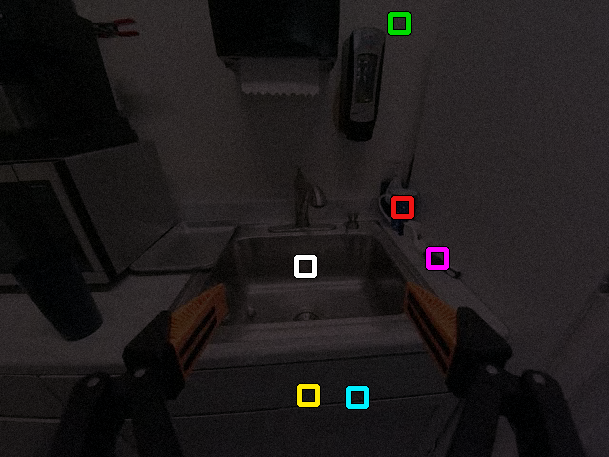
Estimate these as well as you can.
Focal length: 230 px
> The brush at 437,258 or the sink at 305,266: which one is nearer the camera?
Closer: the brush
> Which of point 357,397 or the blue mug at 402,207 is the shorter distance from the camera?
That's point 357,397.
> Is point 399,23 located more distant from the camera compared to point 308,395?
yes
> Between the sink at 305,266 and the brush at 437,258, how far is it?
It's about 457 millimetres.
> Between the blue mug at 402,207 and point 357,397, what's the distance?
roughly 592 millimetres
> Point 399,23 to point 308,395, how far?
Somewhere around 1054 millimetres.
